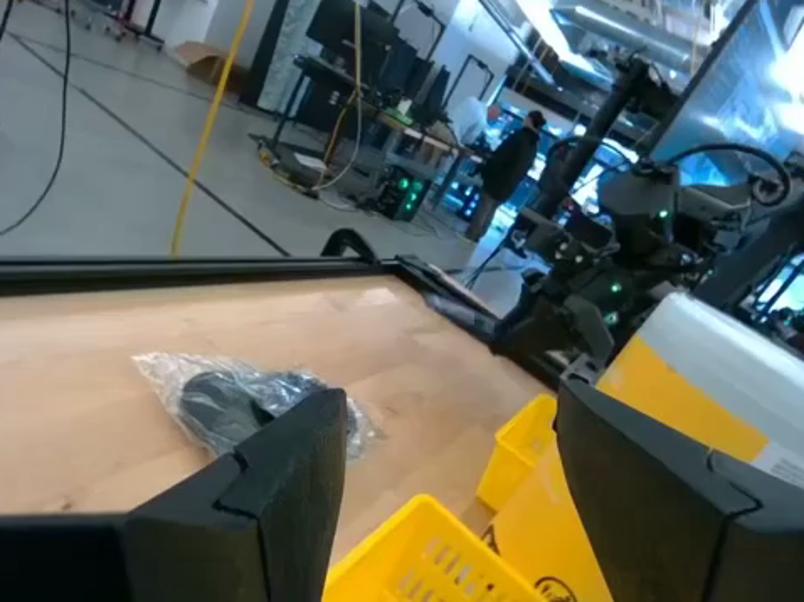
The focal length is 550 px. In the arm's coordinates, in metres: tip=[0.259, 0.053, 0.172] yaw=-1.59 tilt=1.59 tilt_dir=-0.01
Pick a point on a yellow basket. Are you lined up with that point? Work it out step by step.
Yellow basket: at (421, 560)
Going straight down, the gripper lands: below the picture
Gap right in the picture ≈ 0.081 m
Gap up in the picture ≈ 0.126 m
Picture right, in the arm's axes = (cos(yaw), sin(yaw)) = (cos(-1.59), sin(-1.59)) = (-0.019, -1.000)
Picture up, in the arm's axes = (-sin(yaw), cos(yaw)) = (1.000, -0.019)
Move = gap right · picture right + gap up · picture up = 0.081 · (-0.019, -1.000) + 0.126 · (1.000, -0.019) = (0.124, -0.083) m
Target = tip + move = (0.259, 0.053) + (0.124, -0.083) = (0.383, -0.030) m
Length of the move = √(0.124² + (-0.083)²) = 0.149 m
Lined up (within 0.02 m)? 0.149 ≥ 0.02, so no
